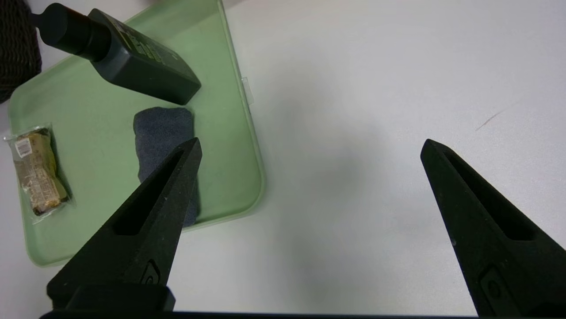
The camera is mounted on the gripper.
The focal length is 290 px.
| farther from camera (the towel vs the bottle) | The towel |
